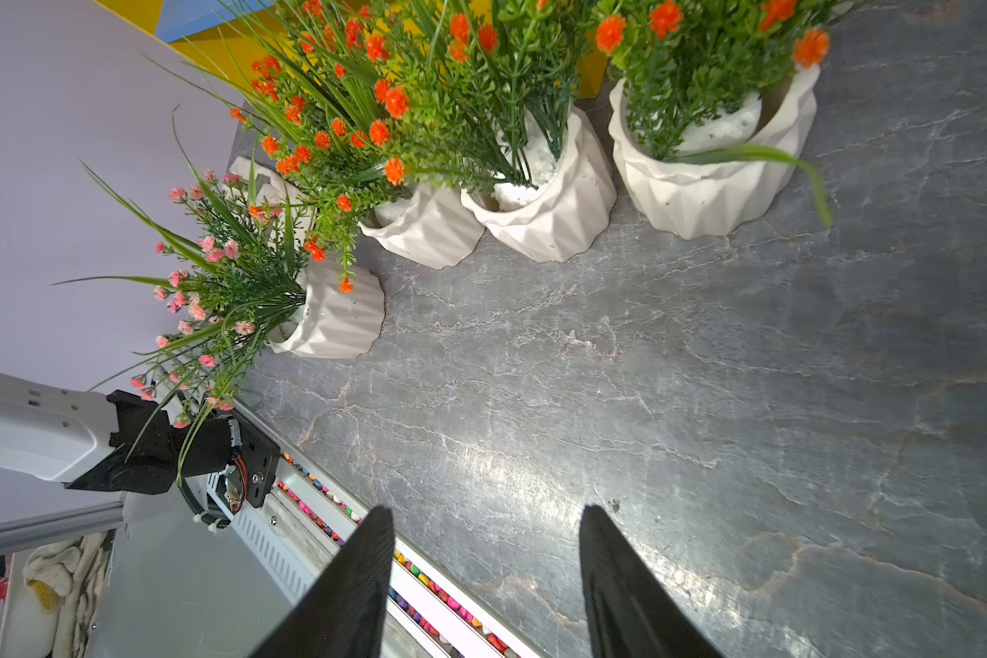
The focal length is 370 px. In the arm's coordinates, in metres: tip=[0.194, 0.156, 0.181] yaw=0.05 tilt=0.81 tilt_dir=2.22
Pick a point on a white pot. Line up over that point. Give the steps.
White pot: pixel (551, 229)
Where the gripper would land: (620, 448)
Error right in the picture ≈ -0.021 m
Error up in the picture ≈ 0.124 m
Picture right, in the arm's axes = (cos(yaw), sin(yaw)) = (cos(0.05), sin(0.05)) = (0.999, 0.050)
Picture up, in the arm's axes = (-sin(yaw), cos(yaw)) = (-0.050, 0.999)
Move = error right * picture right + error up * picture up = -0.021 * (0.999, 0.050) + 0.124 * (-0.050, 0.999) = (-0.027, 0.123) m
New position = tip + move = (0.194, 0.156) + (-0.027, 0.123) = (0.167, 0.279) m
Distance to move = sqrt((-0.027)^2 + 0.123^2) = 0.126 m
Lined up before moving (within 0.02 m)? 0.126 >= 0.02, so no
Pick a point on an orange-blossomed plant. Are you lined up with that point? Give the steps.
Orange-blossomed plant: pixel (697, 53)
Where the gripper would land: (620, 448)
Error right in the picture ≈ 0.059 m
Error up in the picture ≈ 0.148 m
Picture right, in the arm's axes = (cos(yaw), sin(yaw)) = (cos(0.05), sin(0.05)) = (0.999, 0.050)
Picture up, in the arm's axes = (-sin(yaw), cos(yaw)) = (-0.050, 0.999)
Move = error right * picture right + error up * picture up = 0.059 * (0.999, 0.050) + 0.148 * (-0.050, 0.999) = (0.052, 0.151) m
New position = tip + move = (0.194, 0.156) + (0.052, 0.151) = (0.246, 0.307) m
Distance to move = sqrt(0.052^2 + 0.151^2) = 0.160 m
Lined up (within 0.02 m)? 0.160 >= 0.02, so no
